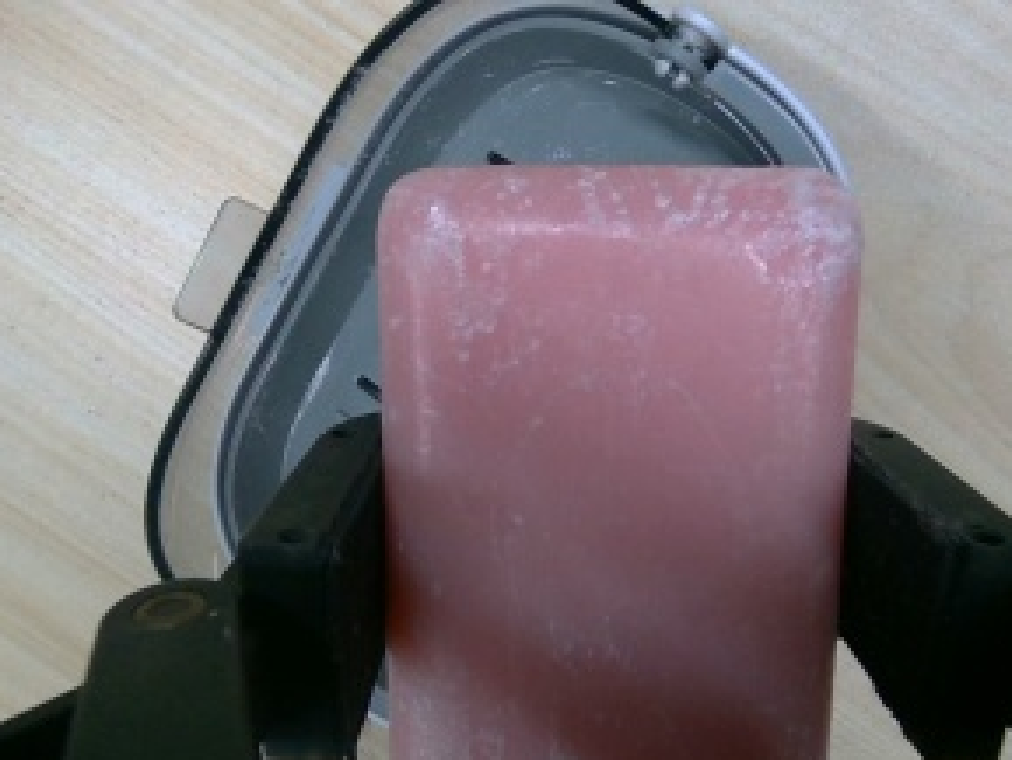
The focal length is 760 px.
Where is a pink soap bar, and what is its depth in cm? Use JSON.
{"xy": [618, 306], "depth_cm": 7.6}
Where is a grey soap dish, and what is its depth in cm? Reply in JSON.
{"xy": [495, 82], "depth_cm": 13.3}
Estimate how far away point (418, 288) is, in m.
0.08
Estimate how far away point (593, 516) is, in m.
0.08
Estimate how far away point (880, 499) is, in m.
0.08
